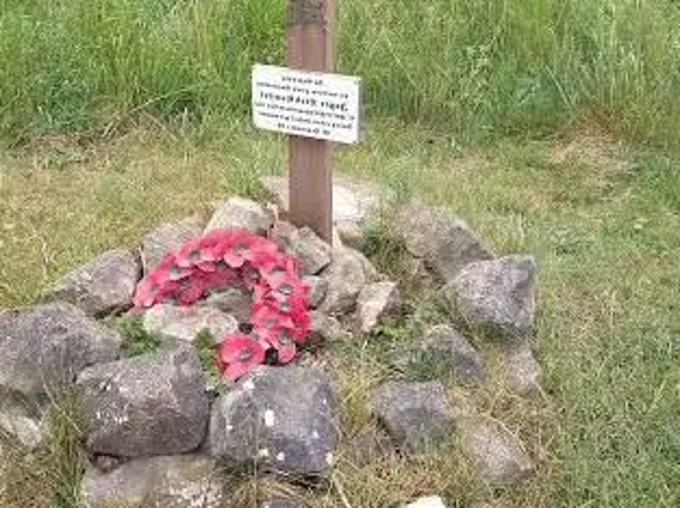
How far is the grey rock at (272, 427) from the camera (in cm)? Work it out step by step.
Edges: (208, 423), (338, 423)
True span ≈ 25.3 cm
Span in pixels = 338 - 208 = 130 px
Focal length ≈ 1180 px
Depth = focal length · true span / span in pixels = 1180 · 25.3 / 130 = 229.6 cm
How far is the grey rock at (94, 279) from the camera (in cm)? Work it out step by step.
Edges: (53, 299), (136, 254)
True span ≈ 23.3 cm
Span in pixels = √((136 - 53)² + (299 - 254)²) = 94 px
Depth = focal length · true span / span in pixels = 1180 · 23.3 / 94 = 292.5 cm
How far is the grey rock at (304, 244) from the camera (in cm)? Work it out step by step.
Edges: (278, 219), (321, 271)
True span ≈ 17.3 cm
Span in pixels = √((321 - 278)² + (271 - 219)²) = 67 px
Depth = focal length · true span / span in pixels = 1180 · 17.3 / 67 = 304.7 cm
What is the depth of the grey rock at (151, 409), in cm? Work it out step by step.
Edges: (74, 401), (209, 401)
True span ≈ 26.6 cm
Span in pixels = 209 - 74 = 135 px
Depth = focal length · true span / span in pixels = 1180 · 26.6 / 135 = 232.5 cm
